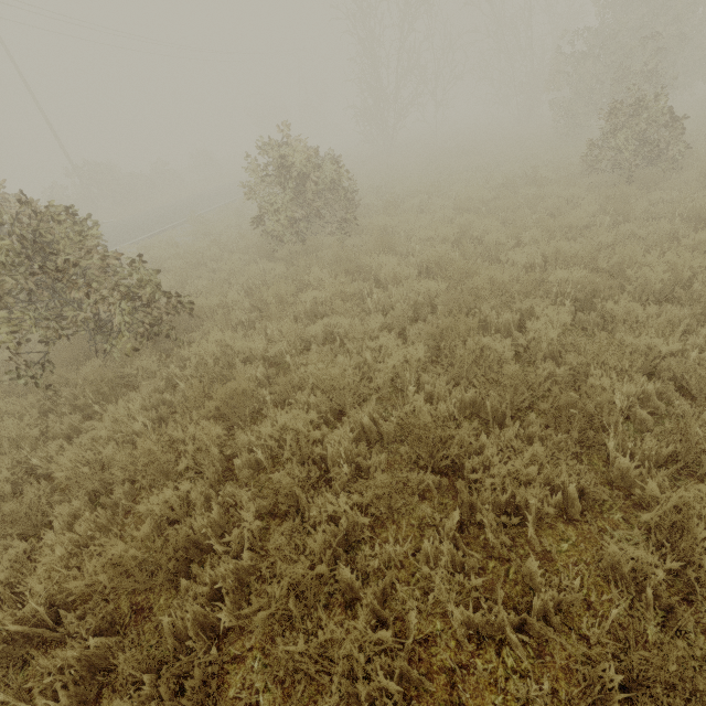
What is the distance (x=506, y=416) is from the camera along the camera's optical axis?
3625mm

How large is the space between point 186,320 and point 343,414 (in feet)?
14.9

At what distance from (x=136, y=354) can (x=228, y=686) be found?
4.61 meters

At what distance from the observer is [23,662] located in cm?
270

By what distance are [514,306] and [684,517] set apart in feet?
9.77

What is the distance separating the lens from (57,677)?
2256mm

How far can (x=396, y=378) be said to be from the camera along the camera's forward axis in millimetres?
4371

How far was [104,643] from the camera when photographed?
8.03 ft

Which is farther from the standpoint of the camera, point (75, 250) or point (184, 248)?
point (184, 248)

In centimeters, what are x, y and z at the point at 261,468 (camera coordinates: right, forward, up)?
(-100, 386, -126)

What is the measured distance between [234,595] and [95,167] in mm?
32874

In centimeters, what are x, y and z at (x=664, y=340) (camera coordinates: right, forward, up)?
(337, 382, 14)

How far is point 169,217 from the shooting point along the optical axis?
17.9 m

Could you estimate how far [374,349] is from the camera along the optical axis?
17.0ft

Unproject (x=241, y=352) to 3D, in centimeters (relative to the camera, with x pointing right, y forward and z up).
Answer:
(-176, 556, 1)

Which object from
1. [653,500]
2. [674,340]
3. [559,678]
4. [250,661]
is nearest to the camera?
[559,678]

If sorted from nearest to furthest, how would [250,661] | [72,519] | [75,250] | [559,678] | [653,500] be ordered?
[559,678] → [250,661] → [653,500] → [72,519] → [75,250]

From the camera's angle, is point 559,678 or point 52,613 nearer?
point 559,678

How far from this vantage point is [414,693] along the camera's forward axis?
7.13 feet

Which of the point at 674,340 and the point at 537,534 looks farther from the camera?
the point at 674,340

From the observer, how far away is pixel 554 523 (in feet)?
8.68
